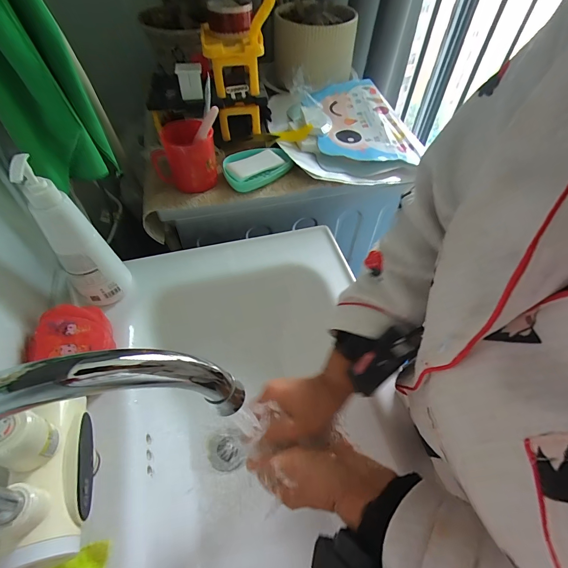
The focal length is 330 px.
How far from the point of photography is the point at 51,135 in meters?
0.416

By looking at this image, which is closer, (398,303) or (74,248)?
(398,303)

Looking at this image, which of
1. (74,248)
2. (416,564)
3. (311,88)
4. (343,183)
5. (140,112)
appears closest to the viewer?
(416,564)

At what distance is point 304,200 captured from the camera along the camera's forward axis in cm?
64.0

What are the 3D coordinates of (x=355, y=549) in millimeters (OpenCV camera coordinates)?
(57, 210, 262)

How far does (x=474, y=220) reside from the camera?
226mm

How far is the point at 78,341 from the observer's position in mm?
408

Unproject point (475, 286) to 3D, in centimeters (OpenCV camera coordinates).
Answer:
(12.2, 0.1, 21.2)

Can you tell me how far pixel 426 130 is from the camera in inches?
58.42

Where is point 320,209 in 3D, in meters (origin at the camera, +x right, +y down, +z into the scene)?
(0.073, -0.149, 0.669)

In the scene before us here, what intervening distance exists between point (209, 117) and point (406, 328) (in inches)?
15.68

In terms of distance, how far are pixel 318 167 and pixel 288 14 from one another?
487mm

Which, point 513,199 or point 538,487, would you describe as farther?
point 513,199

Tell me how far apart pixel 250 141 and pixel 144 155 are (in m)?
0.210

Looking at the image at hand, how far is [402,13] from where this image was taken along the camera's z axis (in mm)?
903

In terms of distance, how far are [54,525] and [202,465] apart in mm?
243

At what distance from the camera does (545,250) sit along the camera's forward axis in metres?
0.141

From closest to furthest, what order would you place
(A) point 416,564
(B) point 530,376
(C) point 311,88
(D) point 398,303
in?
(B) point 530,376 < (A) point 416,564 < (D) point 398,303 < (C) point 311,88

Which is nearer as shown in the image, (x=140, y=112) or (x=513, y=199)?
(x=513, y=199)

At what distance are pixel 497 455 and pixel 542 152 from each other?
16.7 centimetres

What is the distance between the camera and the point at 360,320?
1.137ft

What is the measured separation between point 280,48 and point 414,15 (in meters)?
0.418

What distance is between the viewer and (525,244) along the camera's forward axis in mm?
187
